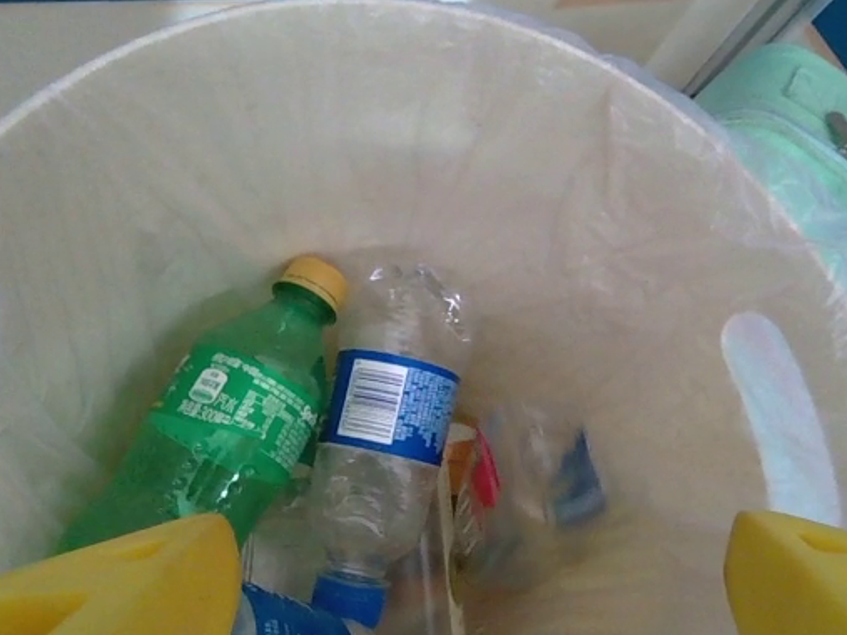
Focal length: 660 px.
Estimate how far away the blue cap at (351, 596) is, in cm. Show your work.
Actual size: about 3.0 cm
Edge pixels: (317, 585), (383, 607)
Apparent size = sqrt((383 - 317)^2 + (607 - 585)^2) = 70 px
Depth = focal length * actual size / apparent size = 660 * 3.0 / 70 = 28.3 cm
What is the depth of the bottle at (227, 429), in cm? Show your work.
Actual size: about 5.8 cm
Edge pixels: (167, 388), (290, 472)
Apparent size = sqrt((290 - 167)^2 + (472 - 388)^2) = 149 px
Depth = focal length * actual size / apparent size = 660 * 5.8 / 149 = 25.7 cm
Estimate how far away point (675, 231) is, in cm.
24.4
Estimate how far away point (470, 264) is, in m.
0.313
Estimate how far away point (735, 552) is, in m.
0.091
